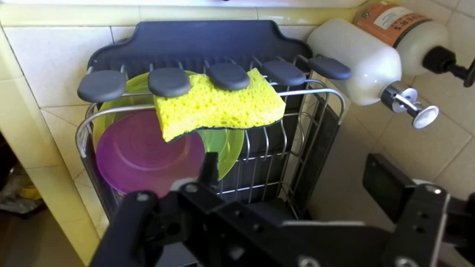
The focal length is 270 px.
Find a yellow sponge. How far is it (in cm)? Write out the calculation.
Location: (212, 106)
Opposite edges: (156, 112), (276, 92)
Apparent size = √((276 - 156)² + (112 - 92)²) = 122 px
Real size ≈ 11.4 cm
Depth = focal length × real size / apparent size = 270 × 11.4 / 122 = 25.2 cm
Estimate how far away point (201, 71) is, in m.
0.367
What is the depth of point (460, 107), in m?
0.333
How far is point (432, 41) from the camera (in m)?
0.314
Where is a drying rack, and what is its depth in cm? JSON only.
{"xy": [274, 172], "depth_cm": 53.2}
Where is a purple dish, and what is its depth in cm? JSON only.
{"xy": [142, 163], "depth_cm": 36.3}
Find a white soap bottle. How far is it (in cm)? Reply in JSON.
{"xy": [338, 41], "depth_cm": 35.0}
